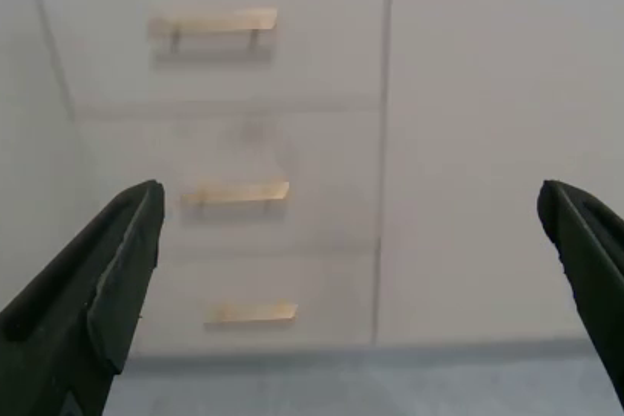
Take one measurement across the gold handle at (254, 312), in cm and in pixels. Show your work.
Actual span: about 15.0 cm
Edge pixels: (208, 314), (295, 312)
Apparent span = sqrt((295 - 208)^2 + (314 - 312)^2) = 87 px
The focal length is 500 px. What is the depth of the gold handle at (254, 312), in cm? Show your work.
Distance from the camera = focal length * actual span / apparent span = 500 * 15.0 / 87 = 86.2 cm
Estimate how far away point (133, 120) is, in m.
0.653
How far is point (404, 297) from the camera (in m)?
0.830
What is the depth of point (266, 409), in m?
0.920
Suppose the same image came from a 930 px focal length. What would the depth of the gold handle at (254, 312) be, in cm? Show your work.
Distance from the camera = focal length * actual span / apparent span = 930 * 15.0 / 87 = 160.3 cm
